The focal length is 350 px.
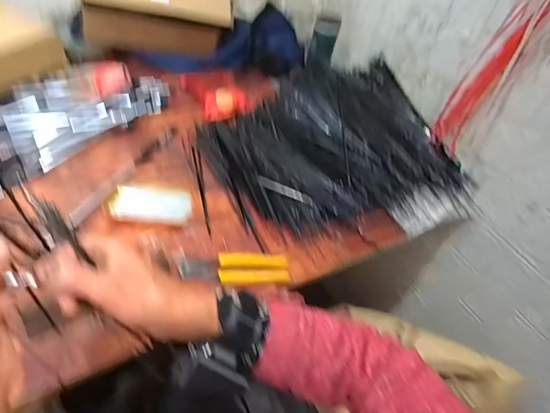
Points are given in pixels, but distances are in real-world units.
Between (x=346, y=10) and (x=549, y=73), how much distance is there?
49.7 centimetres

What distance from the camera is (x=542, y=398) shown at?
2.617 ft

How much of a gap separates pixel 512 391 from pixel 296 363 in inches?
24.07

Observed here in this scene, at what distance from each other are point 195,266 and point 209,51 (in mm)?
635

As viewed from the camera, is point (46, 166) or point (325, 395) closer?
point (325, 395)

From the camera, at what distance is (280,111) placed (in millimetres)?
719

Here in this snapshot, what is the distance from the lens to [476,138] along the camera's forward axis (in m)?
0.704

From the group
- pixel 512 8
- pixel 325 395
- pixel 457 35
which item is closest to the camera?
pixel 325 395

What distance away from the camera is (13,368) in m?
0.403

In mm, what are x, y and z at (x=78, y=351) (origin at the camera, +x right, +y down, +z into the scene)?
(-252, 186, 438)

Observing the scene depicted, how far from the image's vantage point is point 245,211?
24.74 inches

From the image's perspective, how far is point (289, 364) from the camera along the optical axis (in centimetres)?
33.5

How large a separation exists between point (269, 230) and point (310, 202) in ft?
0.310

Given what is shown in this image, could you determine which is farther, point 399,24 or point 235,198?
point 399,24

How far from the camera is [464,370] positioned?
0.759m

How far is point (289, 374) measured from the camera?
0.339 m

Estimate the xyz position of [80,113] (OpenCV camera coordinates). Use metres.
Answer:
(-0.401, -0.192, 0.685)

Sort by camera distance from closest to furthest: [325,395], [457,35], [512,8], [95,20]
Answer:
[325,395]
[512,8]
[457,35]
[95,20]

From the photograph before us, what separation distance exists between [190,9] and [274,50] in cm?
25.3

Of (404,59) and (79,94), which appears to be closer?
(79,94)

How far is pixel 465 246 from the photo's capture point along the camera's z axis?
2.782 ft

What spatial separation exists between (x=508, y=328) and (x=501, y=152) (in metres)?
0.405

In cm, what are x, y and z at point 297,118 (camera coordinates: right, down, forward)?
(4.4, -17.9, 71.1)
